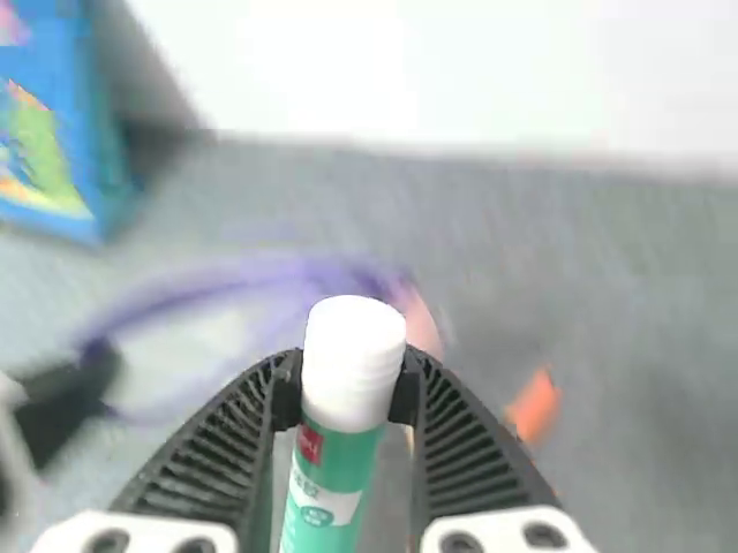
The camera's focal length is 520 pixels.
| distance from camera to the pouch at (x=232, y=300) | 19.0 inches |
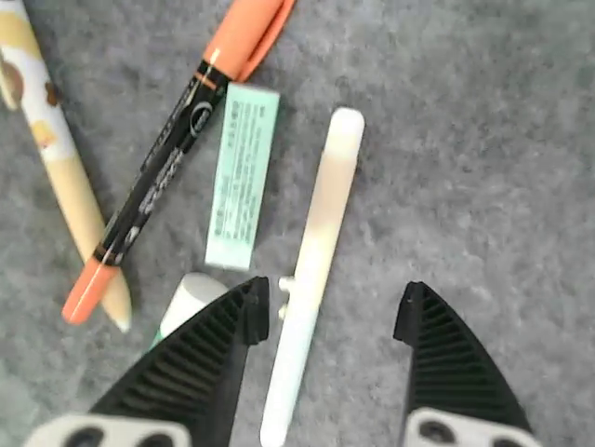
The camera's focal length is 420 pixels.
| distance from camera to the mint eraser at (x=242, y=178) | 5.5 inches |
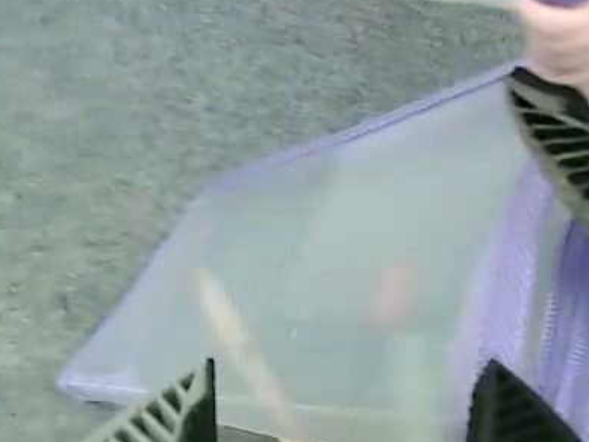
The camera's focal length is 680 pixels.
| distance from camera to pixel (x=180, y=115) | 15.2 inches |
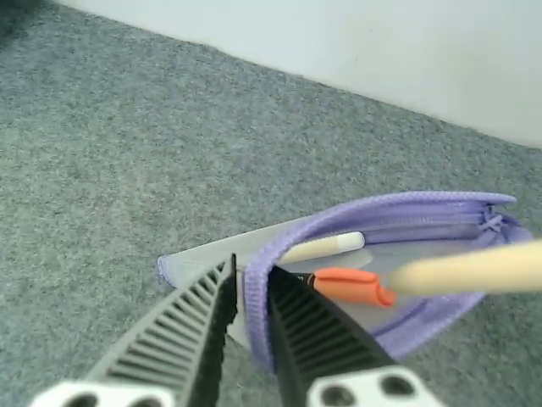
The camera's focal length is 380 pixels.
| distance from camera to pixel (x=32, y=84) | 14.0 inches |
